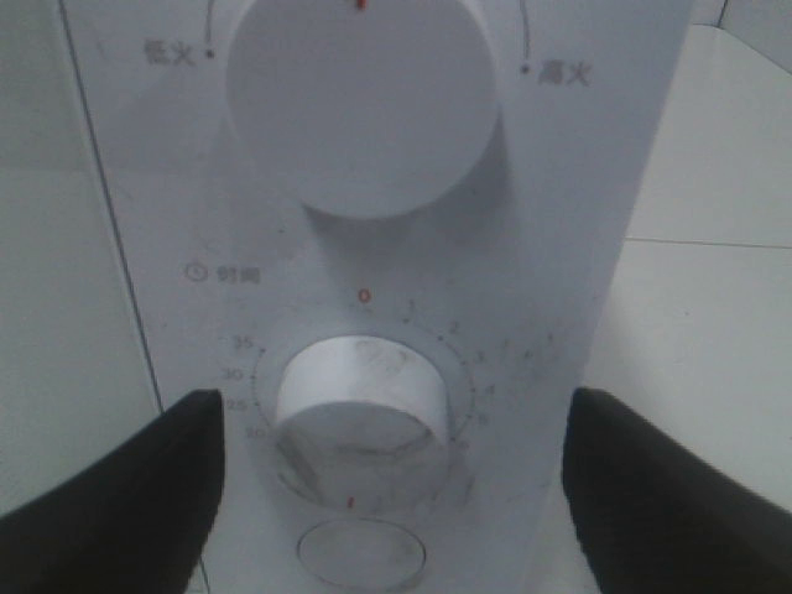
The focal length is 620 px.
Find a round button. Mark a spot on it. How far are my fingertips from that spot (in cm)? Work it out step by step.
Where the fingertips would meet: pixel (396, 433), depth ≈ 12.0 cm
Round button: pixel (364, 110), depth ≈ 8.3 cm
Forward = object depth − fingertip depth = 8.3 − 12.0 = -3.7 cm
Right of the fingertips ≈ -0.4 cm
Down from the fingertips ≈ -5.3 cm
Total distance = √(forward² + right² + down²) = √((-3.7)² + (-0.4)² + (-5.3)²) = 6.5 cm
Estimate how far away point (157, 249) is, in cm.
11.8
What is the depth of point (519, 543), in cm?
16.9
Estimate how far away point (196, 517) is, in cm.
10.4
